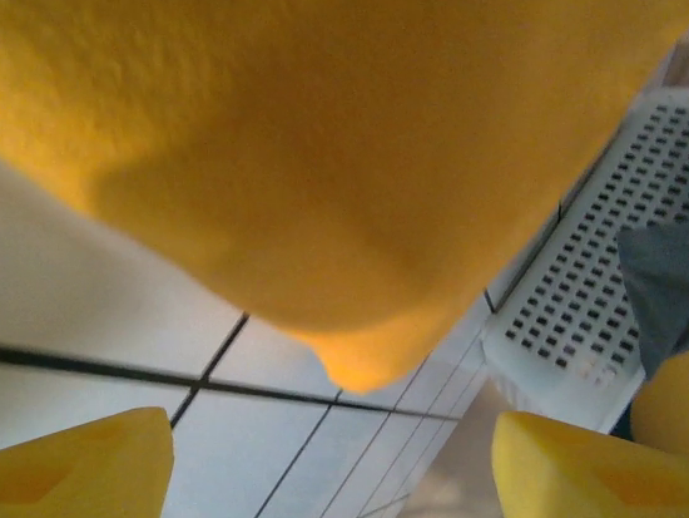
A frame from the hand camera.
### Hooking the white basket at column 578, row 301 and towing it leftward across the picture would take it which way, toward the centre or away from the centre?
toward the centre

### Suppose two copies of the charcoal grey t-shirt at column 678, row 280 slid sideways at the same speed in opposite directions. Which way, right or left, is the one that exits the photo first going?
right

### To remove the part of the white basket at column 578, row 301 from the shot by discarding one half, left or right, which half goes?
right

